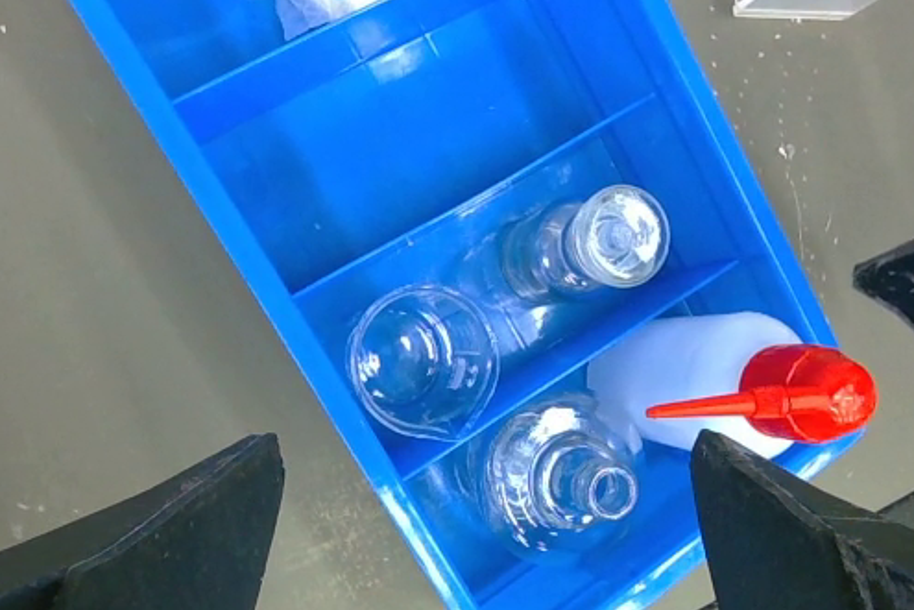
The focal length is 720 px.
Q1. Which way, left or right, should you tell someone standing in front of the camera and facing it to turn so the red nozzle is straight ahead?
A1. left

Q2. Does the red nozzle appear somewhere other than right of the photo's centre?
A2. no

